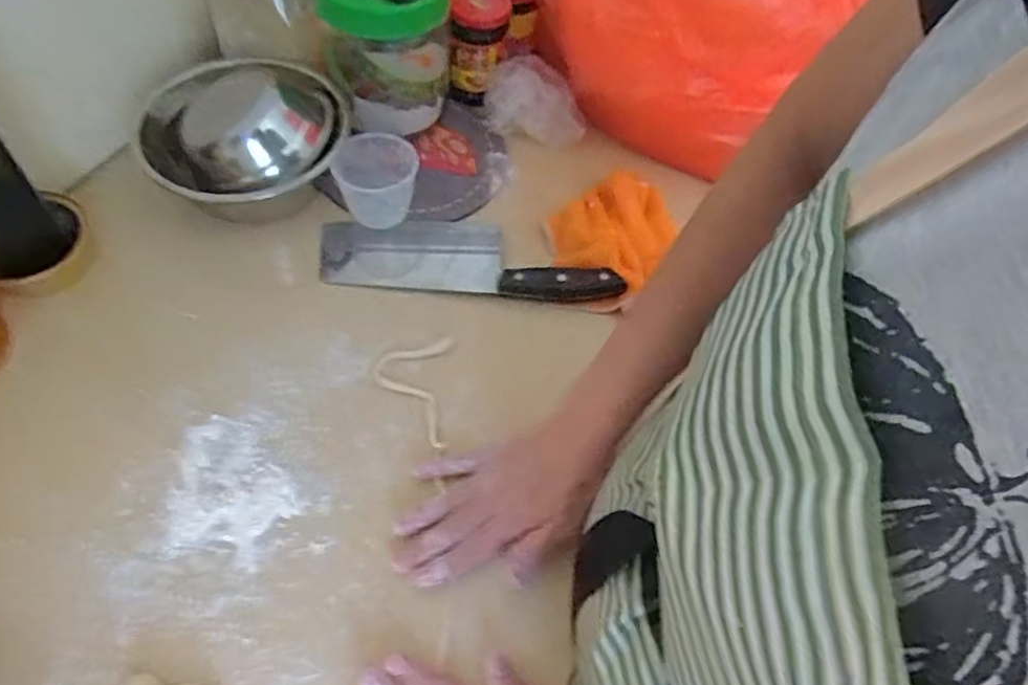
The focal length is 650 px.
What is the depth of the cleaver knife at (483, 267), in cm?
59.7
